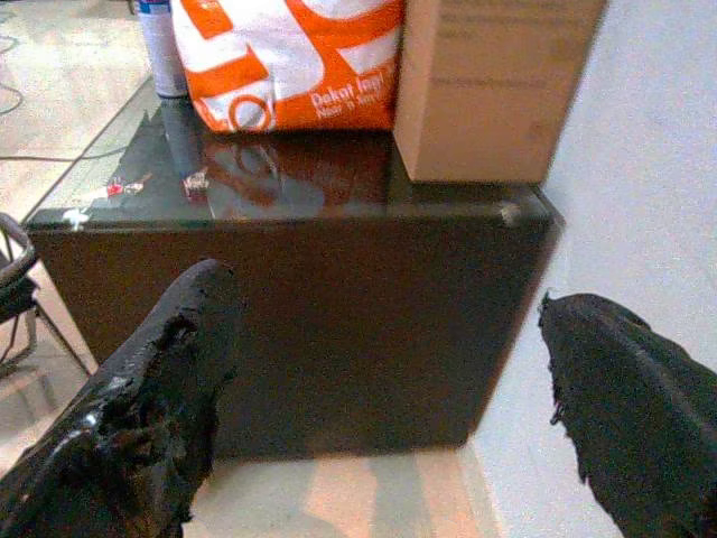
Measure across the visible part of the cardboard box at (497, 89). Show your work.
Real size ≈ 19.9 cm
Edge pixels: (399, 88), (574, 91)
Size in the image = √((574 - 399)² + (91 - 88)²) = 175 px
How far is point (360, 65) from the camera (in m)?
0.562
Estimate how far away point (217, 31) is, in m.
0.540
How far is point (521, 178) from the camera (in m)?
0.549
